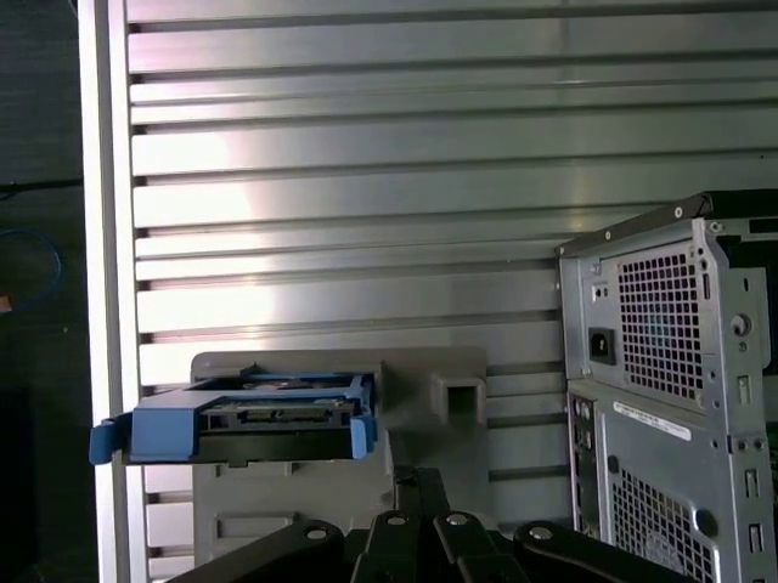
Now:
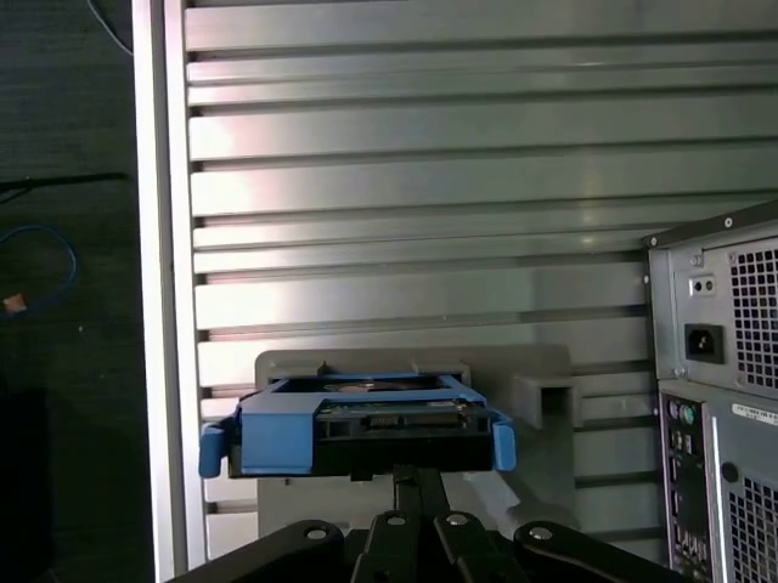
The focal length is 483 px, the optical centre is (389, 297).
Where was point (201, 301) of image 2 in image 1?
[142, 306]
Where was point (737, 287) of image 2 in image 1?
[622, 294]
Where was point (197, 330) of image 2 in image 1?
[139, 333]
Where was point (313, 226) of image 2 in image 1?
[249, 236]
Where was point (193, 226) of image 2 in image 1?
[136, 236]
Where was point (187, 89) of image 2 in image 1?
[130, 109]
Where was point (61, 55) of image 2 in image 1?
[46, 61]
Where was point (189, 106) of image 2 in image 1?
[131, 124]
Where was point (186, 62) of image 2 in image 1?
[129, 84]
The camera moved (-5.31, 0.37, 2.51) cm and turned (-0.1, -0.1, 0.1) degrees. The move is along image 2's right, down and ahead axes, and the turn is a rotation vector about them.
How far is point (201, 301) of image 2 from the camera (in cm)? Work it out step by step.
In image 1: (142, 306)
Lens distortion: small
With the camera's turn undone = (142, 306) rotated by (0.1, 0.1, -0.1) degrees = (143, 306)
Disparity in x = 143 - 201 = -58 px
Pixels from centre = 143 - 389 = -246 px
Depth = (focal length · move right - pixels from centre · move ahead) / disparity = (483 · (-5.31) - (-246) · 2.51) / (-58) = (-2564.73 - (-617.46)) / (-58) = -1947.27 / (-58) = 33.6 cm
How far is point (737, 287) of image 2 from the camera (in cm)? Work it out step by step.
In image 1: (622, 294)
Lens distortion: small
With the camera's turn undone = (622, 294) rotated by (0.1, 0.1, -0.1) degrees = (623, 293)
Disparity in x = 623 - 737 = -114 px
Pixels from centre = 623 - 389 = 234 px
Depth = (focal length · move right - pixels from centre · move ahead) / disparity = (483 · (-5.31) - 234 · 2.51) / (-114) = (-2564.73 - 587.34) / (-114) = -3152.07 / (-114) = 27.6 cm
